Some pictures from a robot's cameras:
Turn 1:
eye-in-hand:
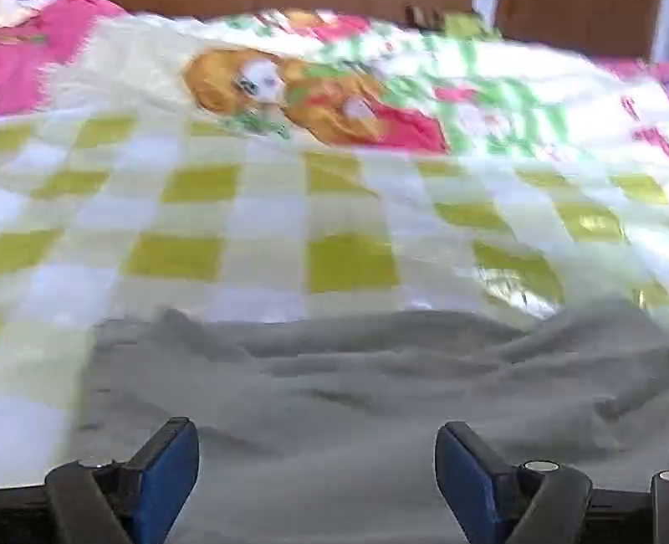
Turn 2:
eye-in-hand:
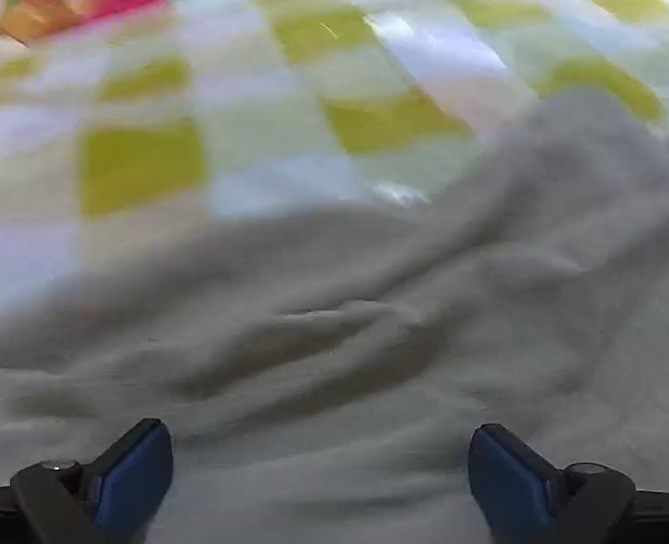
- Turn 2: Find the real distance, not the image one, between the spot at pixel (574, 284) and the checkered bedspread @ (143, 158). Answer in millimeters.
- roughly 183 millimetres
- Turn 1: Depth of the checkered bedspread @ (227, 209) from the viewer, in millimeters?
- Maybe 442 millimetres.
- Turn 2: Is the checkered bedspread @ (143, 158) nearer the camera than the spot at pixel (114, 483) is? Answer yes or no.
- no
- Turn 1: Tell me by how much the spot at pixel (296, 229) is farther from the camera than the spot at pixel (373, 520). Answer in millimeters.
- Approximately 201 millimetres.
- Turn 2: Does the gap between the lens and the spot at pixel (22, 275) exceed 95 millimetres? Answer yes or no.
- yes
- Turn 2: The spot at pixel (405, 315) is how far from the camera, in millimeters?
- Depth: 169 millimetres.
